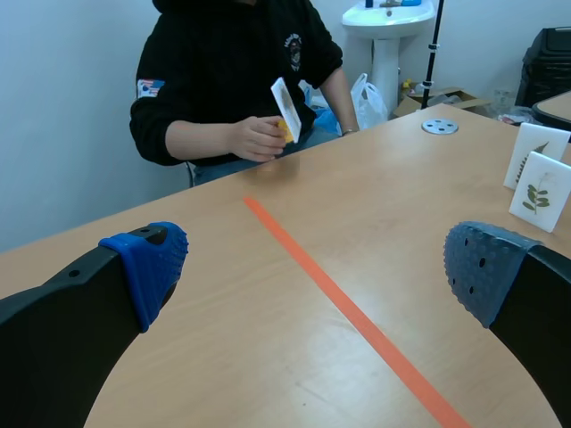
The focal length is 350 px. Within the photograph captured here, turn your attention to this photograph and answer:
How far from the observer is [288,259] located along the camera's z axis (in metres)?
0.474

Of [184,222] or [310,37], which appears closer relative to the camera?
[184,222]

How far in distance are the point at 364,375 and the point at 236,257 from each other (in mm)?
230

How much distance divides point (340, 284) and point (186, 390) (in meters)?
0.207

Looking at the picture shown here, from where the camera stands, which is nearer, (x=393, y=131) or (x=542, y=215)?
(x=542, y=215)

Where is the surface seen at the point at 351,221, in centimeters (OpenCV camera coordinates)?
(9.6, 0.0, 52.7)

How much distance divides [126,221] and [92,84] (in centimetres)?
47.3

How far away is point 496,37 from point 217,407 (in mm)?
2609

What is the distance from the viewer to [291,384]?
33.7 centimetres

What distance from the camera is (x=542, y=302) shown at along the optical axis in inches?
3.10

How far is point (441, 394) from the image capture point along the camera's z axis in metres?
0.317

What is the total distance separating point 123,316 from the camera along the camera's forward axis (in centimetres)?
8.8

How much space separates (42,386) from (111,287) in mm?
24

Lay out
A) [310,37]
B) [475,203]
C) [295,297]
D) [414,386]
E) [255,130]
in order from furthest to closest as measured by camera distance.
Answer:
1. [310,37]
2. [255,130]
3. [475,203]
4. [295,297]
5. [414,386]

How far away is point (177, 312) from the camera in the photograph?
16.44 inches

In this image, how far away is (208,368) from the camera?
0.357m

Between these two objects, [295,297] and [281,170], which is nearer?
[295,297]

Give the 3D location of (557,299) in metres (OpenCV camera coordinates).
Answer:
(0.058, 0.017, 0.075)

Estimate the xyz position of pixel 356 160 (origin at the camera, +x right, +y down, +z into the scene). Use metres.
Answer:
(0.131, -0.117, 0.675)

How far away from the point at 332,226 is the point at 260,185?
0.173m

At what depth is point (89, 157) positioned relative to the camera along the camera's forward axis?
892 mm

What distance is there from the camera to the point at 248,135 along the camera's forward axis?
59.2 centimetres

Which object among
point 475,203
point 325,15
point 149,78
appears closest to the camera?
point 475,203
